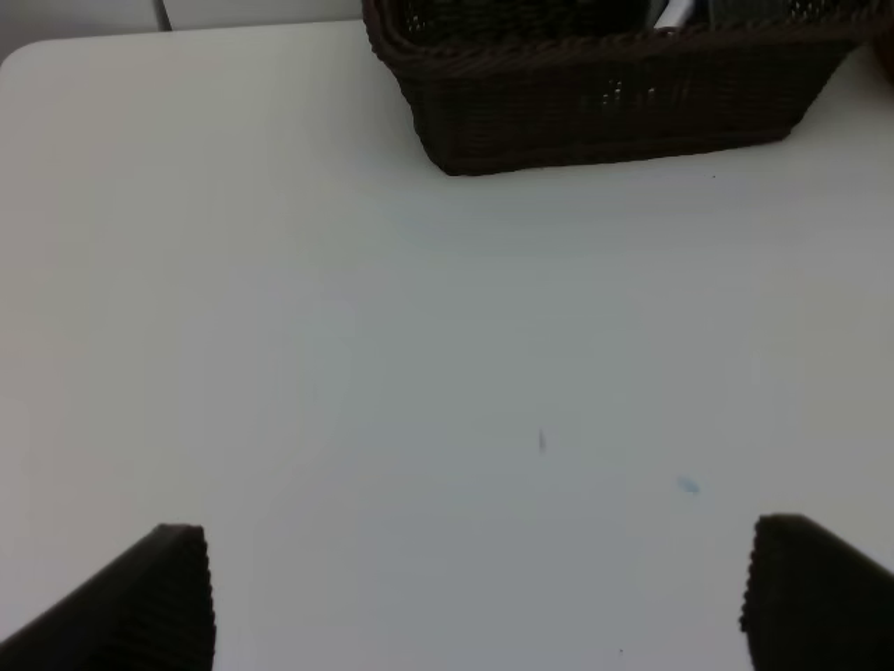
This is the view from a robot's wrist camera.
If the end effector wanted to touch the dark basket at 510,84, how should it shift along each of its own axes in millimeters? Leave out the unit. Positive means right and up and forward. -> (29, 22, 383)
